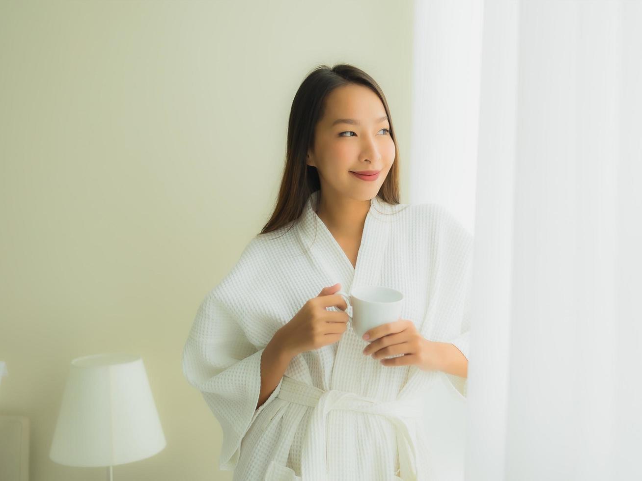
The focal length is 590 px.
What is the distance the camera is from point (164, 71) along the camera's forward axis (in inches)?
72.8

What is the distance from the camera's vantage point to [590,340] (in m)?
0.68

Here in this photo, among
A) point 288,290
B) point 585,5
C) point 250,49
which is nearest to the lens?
point 585,5

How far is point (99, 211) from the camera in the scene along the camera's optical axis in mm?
1895

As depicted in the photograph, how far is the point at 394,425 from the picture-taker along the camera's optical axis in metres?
1.14

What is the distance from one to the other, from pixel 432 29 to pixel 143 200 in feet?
3.34

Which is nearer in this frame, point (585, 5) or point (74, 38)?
point (585, 5)

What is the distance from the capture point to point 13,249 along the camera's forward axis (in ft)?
6.27

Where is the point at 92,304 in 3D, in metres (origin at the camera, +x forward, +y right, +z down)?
(1.91, -0.73, 0.20)

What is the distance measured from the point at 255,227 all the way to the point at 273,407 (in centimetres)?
78

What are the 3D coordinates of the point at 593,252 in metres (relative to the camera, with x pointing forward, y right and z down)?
(0.67, 0.31, 0.01)

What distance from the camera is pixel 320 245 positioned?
1.27 meters

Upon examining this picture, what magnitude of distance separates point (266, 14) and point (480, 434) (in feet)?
4.70

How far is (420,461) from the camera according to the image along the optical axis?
1129 millimetres

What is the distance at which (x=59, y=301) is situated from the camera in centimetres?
191

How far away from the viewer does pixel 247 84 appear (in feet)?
6.05

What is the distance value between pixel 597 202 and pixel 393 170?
715 mm

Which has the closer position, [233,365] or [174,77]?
[233,365]

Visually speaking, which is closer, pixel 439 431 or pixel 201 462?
pixel 439 431

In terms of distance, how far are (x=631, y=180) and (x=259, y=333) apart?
2.64ft

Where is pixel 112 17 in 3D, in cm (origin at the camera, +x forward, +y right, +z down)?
(185, -64, -69)

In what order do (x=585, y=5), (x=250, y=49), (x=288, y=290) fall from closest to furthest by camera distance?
(x=585, y=5)
(x=288, y=290)
(x=250, y=49)

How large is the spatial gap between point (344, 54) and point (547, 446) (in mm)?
1368
